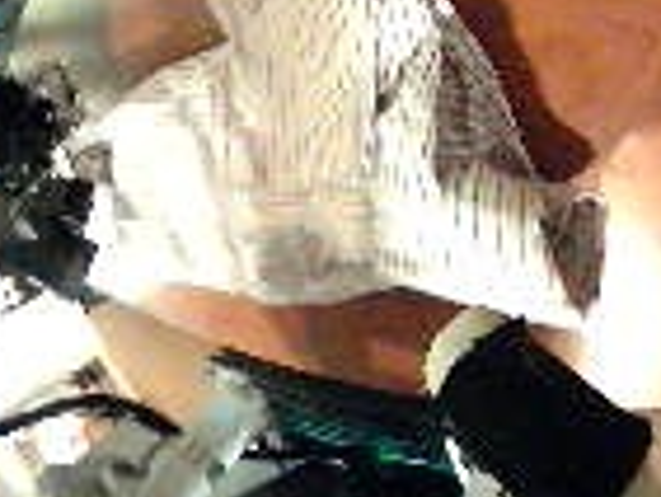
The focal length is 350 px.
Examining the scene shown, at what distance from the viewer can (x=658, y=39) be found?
91 mm

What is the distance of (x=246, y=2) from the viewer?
209 mm

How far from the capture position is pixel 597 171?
0.14m

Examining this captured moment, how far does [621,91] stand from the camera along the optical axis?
0.11 m

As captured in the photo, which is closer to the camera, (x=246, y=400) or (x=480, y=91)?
(x=480, y=91)

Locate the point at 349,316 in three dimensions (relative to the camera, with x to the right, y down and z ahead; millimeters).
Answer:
(14, 56, 298)

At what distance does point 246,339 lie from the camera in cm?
42.6

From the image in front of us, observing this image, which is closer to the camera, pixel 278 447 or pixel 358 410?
pixel 358 410

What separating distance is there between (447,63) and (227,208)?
0.21 m

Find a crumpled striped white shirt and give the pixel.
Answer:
(339, 119)

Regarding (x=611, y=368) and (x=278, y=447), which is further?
(x=278, y=447)

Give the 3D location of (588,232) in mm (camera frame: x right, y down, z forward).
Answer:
(106, -2, 123)

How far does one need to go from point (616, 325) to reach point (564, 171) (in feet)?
0.35

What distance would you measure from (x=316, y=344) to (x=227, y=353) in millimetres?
394

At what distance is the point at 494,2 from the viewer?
0.13 meters

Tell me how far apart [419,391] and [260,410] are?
1.357ft

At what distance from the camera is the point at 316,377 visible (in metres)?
0.55

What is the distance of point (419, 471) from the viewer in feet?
1.63
